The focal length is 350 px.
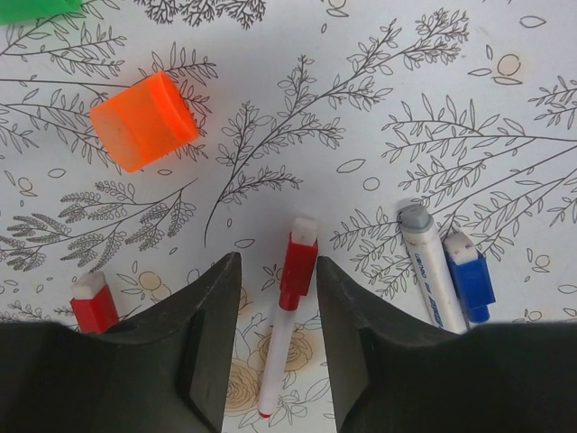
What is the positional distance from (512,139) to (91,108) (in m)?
0.155

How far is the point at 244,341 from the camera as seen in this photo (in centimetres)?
17.5

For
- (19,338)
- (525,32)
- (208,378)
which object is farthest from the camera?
(525,32)

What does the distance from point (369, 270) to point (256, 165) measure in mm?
67

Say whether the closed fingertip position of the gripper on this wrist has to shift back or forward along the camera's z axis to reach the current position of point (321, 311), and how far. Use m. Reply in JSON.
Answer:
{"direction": "back", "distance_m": 0.021}

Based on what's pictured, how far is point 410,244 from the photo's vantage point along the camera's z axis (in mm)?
141

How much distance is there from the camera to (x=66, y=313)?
176 mm

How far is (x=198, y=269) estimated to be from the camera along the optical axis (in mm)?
162

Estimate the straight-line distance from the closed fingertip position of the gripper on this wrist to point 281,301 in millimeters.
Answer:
18

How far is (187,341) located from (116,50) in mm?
113

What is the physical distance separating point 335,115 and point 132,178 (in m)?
0.087

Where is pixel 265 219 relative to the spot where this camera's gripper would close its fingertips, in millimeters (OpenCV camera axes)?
(-5, -18, 1)

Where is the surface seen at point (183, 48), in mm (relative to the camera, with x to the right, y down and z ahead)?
(-36, -62, 127)

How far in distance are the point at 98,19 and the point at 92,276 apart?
107mm

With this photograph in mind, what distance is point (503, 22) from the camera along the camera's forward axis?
118mm

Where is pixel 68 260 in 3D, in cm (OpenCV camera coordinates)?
(-10.0, 1.9, 16.4)

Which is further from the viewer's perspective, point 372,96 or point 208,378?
point 372,96

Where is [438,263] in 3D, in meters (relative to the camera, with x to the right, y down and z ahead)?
(0.063, 0.018, 0.140)

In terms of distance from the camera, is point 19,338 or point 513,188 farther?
point 513,188

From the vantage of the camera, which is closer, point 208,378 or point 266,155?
point 208,378

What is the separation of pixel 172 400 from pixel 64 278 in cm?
13.6

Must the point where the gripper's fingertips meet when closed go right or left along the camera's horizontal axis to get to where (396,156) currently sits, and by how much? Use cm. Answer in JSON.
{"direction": "right", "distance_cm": 4.6}

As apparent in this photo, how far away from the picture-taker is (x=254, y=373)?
183 mm

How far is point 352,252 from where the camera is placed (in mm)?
153

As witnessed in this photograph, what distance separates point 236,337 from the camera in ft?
0.573

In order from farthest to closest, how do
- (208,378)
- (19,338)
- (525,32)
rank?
(525,32) → (208,378) → (19,338)

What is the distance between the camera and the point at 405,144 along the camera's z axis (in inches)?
5.31
